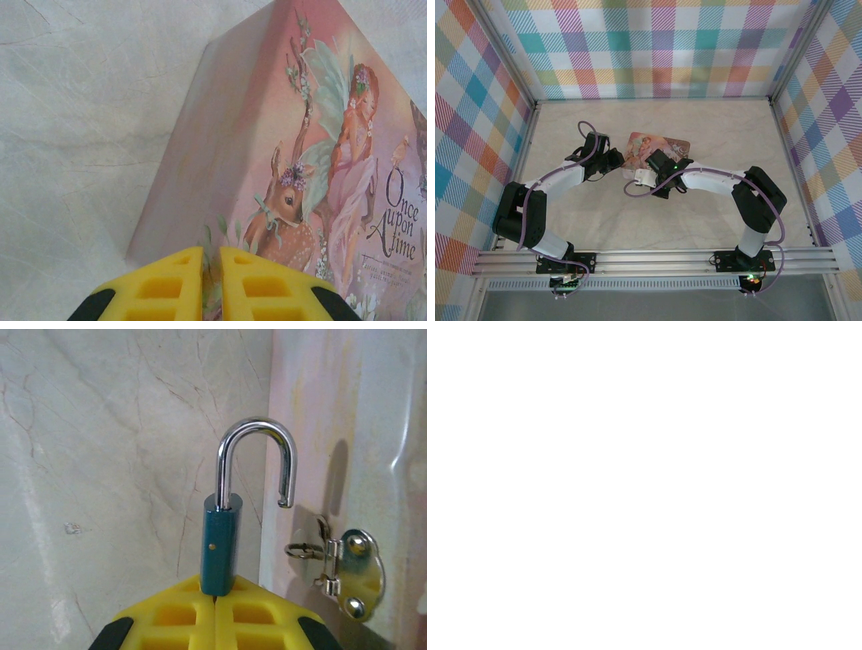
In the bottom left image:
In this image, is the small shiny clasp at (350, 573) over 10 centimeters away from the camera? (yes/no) No
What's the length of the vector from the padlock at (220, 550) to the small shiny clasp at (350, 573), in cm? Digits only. 3.3
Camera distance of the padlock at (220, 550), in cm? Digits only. 7.1
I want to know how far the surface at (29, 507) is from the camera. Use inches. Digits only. 4.7
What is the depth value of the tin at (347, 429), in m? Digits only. 0.070
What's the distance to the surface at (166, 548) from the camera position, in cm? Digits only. 13.2
